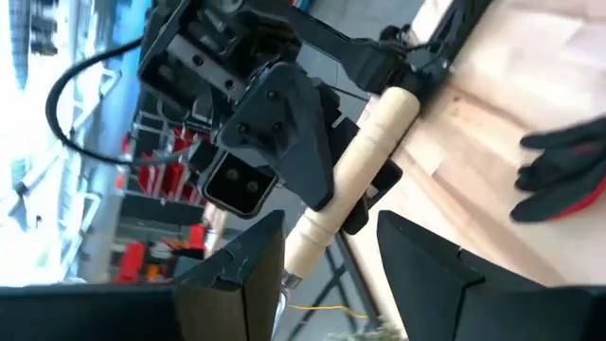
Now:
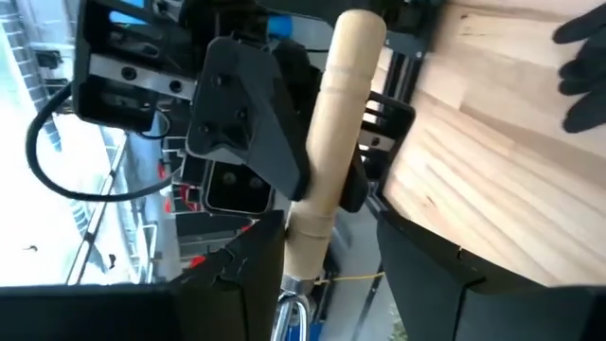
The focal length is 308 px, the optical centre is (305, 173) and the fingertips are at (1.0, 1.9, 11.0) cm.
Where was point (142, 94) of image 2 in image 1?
[195, 79]
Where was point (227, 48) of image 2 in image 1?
[287, 74]
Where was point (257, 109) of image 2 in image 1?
[297, 128]
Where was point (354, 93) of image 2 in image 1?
[383, 147]
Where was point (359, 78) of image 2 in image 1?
[390, 138]
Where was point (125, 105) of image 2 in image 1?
[178, 83]
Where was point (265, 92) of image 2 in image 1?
[309, 118]
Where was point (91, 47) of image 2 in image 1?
[179, 29]
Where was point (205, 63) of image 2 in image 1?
[264, 78]
